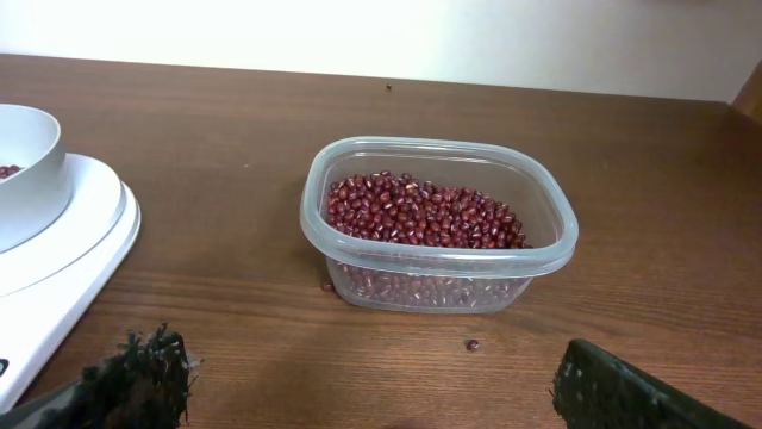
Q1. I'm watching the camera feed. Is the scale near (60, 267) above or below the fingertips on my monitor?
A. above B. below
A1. A

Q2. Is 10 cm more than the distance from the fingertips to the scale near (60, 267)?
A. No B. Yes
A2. A

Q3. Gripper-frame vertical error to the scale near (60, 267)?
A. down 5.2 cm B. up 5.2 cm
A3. A

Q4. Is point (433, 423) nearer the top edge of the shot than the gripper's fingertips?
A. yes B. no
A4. B

